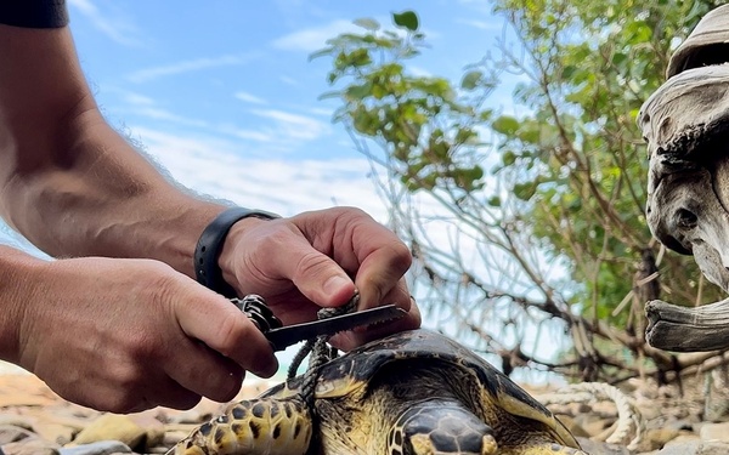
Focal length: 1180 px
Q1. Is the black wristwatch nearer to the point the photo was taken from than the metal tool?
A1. no

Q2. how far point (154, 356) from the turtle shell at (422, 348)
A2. 0.180 m

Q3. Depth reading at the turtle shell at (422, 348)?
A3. 0.687 m

